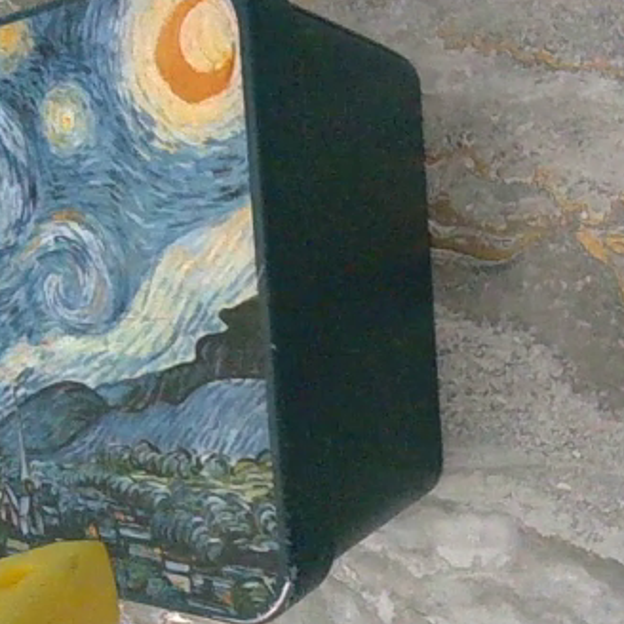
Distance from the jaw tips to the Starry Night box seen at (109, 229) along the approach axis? approx. 7.4 cm
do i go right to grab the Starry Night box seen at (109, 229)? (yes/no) no
